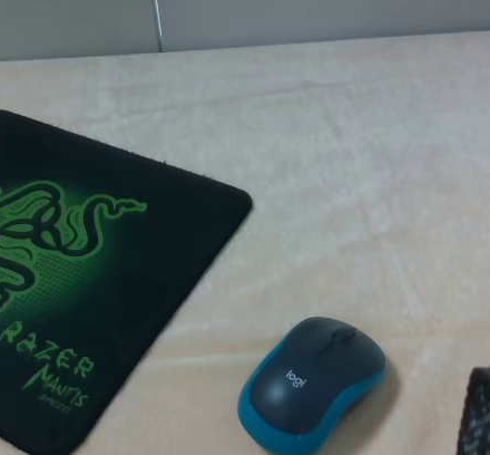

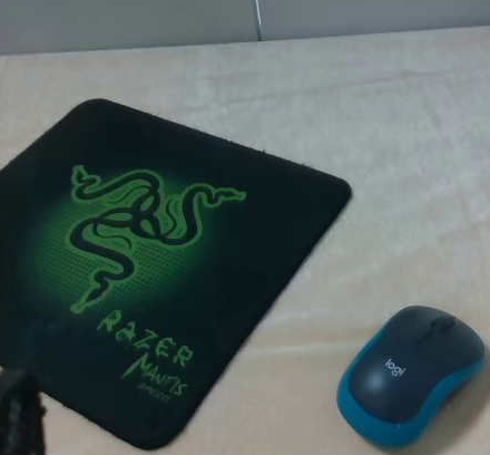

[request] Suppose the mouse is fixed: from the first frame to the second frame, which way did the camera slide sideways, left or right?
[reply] Left.
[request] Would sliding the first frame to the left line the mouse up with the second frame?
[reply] No.
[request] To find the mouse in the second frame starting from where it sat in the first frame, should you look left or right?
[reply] Right.
